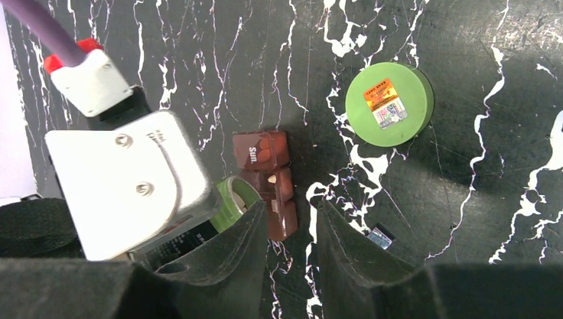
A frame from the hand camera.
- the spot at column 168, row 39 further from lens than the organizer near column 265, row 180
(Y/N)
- Y
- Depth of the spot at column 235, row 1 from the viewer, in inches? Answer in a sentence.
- The spot at column 235, row 1 has a depth from the camera of 10.3 inches.
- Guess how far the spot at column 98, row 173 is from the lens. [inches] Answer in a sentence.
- The camera sees the spot at column 98, row 173 at a depth of 4.4 inches.
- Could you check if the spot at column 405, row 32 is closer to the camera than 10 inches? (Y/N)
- Y
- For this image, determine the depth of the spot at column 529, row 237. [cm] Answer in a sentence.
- The distance between the lens and the spot at column 529, row 237 is 17.7 centimeters.
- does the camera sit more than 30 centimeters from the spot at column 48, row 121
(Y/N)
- Y
